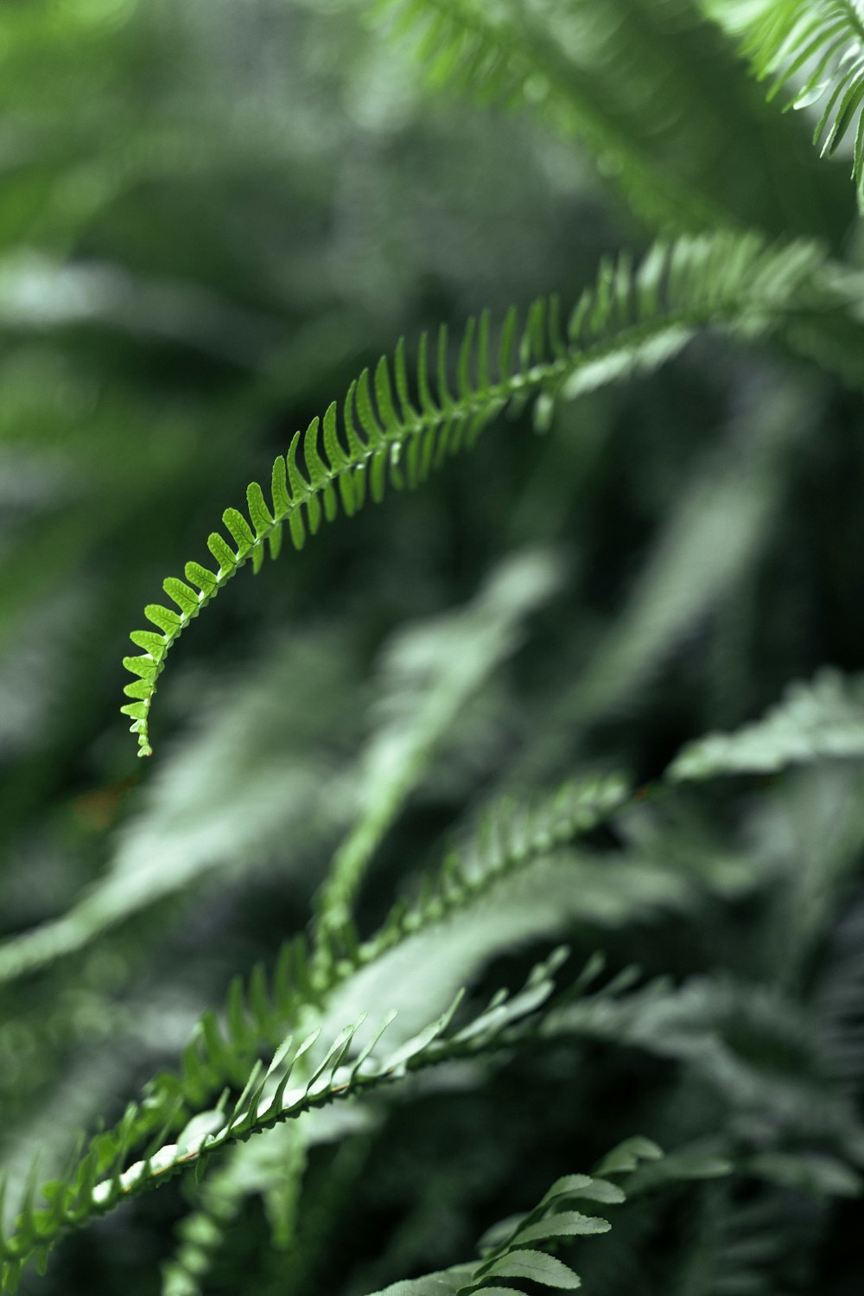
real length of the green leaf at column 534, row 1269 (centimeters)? Estimated 2.8 centimetres.
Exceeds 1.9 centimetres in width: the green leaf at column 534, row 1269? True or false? False
